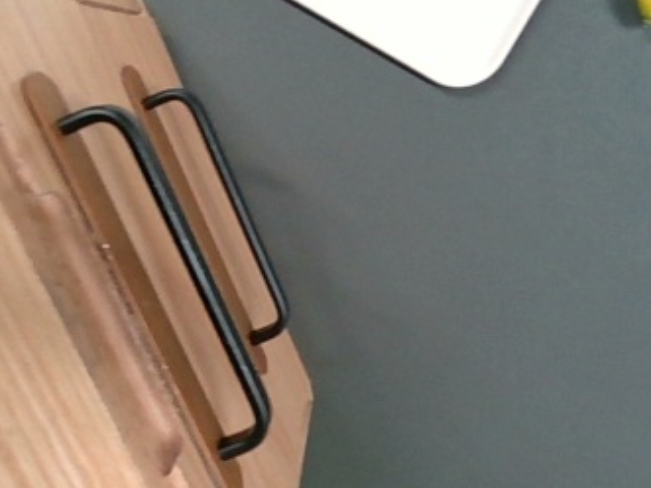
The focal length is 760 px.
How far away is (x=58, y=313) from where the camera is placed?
272 millimetres

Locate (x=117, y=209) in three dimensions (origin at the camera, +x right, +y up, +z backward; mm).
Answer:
(-94, 15, -340)

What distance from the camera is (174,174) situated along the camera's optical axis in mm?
461

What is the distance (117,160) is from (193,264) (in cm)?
7.7

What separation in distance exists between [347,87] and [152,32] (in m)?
0.146

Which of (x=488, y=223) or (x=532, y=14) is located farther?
(x=488, y=223)

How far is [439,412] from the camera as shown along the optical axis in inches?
24.91

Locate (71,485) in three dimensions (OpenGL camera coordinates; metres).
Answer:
(-0.100, -0.095, -0.287)

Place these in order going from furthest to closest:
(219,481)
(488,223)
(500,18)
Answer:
(488,223) → (500,18) → (219,481)

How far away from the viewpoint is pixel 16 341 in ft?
0.904

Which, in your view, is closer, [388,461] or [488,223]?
[488,223]

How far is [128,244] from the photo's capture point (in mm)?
337

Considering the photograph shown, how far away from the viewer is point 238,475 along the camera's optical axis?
0.356 meters

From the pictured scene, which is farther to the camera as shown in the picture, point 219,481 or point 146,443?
point 219,481

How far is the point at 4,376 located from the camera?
0.279 meters

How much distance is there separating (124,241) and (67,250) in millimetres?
44

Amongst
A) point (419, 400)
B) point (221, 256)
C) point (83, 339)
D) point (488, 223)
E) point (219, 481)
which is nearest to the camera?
point (83, 339)

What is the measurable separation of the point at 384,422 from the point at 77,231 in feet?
1.308

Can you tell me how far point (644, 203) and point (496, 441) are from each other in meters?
0.226

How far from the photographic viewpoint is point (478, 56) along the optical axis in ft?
1.839

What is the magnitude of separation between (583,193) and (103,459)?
0.427 m

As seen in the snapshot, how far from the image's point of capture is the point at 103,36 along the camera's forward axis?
1.422 ft

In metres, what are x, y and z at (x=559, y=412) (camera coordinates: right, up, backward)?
(0.194, -0.140, -0.626)
